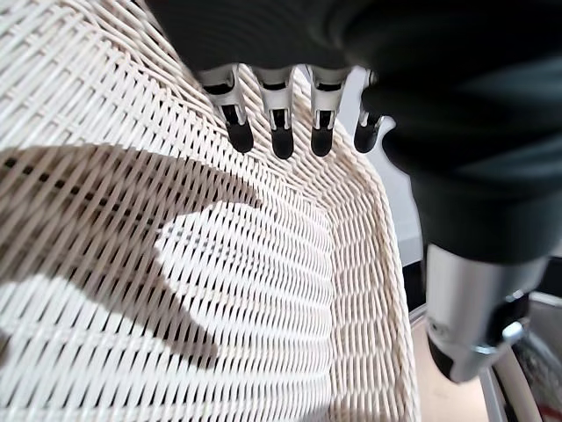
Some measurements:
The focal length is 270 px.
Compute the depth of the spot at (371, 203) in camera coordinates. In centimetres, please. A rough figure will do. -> 28cm
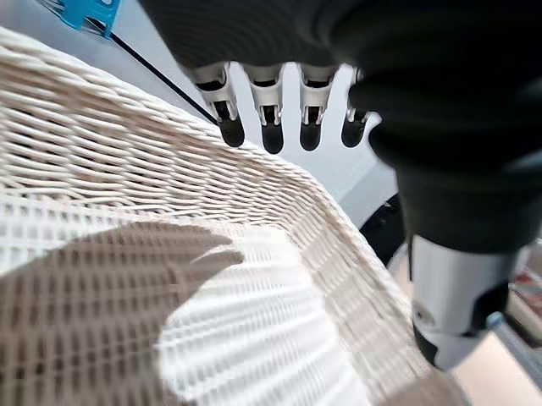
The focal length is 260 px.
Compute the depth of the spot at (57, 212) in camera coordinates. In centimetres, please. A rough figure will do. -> 16cm
